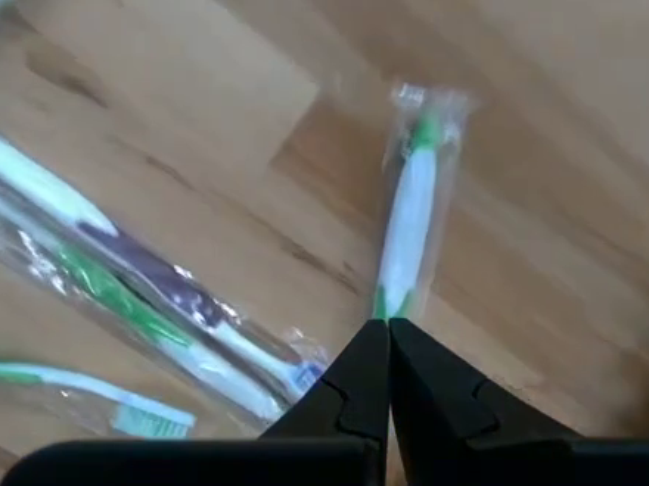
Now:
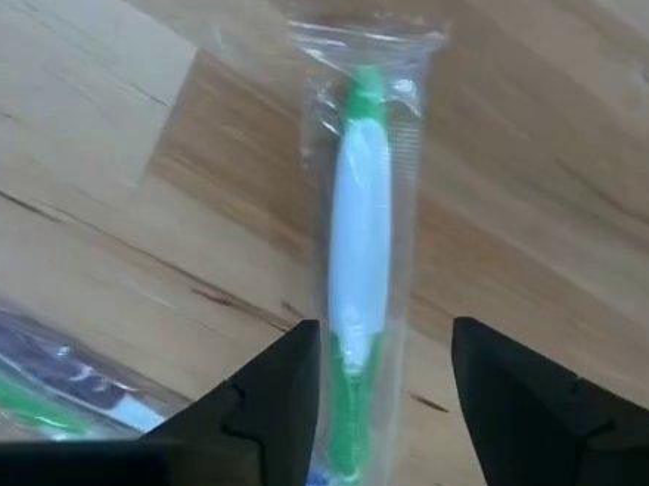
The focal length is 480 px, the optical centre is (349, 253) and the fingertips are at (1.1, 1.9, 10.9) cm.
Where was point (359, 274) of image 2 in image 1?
[405, 247]
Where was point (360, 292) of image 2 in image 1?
[403, 263]
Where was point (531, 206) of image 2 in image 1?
[520, 217]
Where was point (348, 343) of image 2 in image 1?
[391, 294]
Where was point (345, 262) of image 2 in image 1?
[396, 242]
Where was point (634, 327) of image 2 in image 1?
[576, 303]
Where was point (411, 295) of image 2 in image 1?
[435, 267]
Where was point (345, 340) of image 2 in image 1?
[389, 292]
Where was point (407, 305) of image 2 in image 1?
[432, 274]
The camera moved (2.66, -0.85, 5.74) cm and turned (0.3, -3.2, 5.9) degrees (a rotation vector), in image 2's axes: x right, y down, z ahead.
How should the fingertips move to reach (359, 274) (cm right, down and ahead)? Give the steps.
In image 1: (405, 247)
Lens distortion: small
Corrected for the turn = (405, 247) rotated by (-0.3, 3.2, -5.9) degrees = (432, 242)
Parallax in x = 432 − 359 = 73 px
Pixels from centre = 432 − 349 = 83 px
Depth = (focal length × move right − pixels from centre × move ahead) / parallax = (480 × 2.66 − 83 × 5.74) / 73 = (1276.8 − 476.42) / 73 = 800.38 / 73 = 11.0 cm
Right of the camera = (x − centre x) × depth / focal length = (359 − 349) × 11.0 / 480 = 0.2 cm
Down from the camera = (y − centre y) × depth / focal length = (274 − 253) × 11.0 / 480 = 0.5 cm
From the fingertips = (right, down, depth) − fingertips = (0.2, 0.5, 11.0) − (1.1, 1.9, 10.9) = (-0.9, -1.4, 0.1) cm
Between the fingers? maybe
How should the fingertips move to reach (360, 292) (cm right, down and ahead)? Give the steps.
In image 1: (403, 263)
Lens distortion: small
Corrected for the turn = (403, 263) rotated by (-0.3, 3.2, -5.9) degrees = (431, 259)
Parallax in x = 431 − 360 = 71 px
Pixels from centre = 431 − 349 = 82 px
Depth = (focal length × move right − pixels from centre × move ahead) / parallax = (480 × 2.66 − 82 × 5.74) / 71 = (1276.8 − 470.68) / 71 = 806.12 / 71 = 11.4 cm
Right of the camera = (x − centre x) × depth / focal length = (360 − 349) × 11.4 / 480 = 0.3 cm
Down from the camera = (y − centre y) × depth / focal length = (292 − 253) × 11.4 / 480 = 0.9 cm
From the fingertips = (right, down, depth) − fingertips = (0.3, 0.9, 11.4) − (1.1, 1.9, 10.9) = (-0.8, -1.0, 0.5) cm
Between the fingers? maybe
